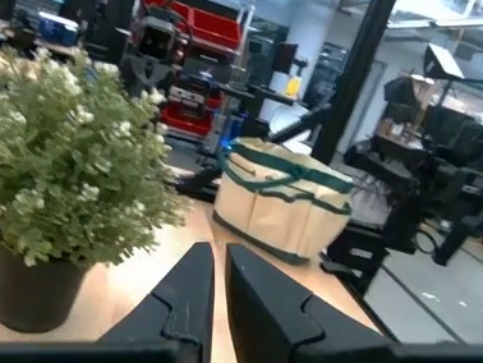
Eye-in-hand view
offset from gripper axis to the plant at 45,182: 91 mm to the left, 21 mm down
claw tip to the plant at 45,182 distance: 162 mm
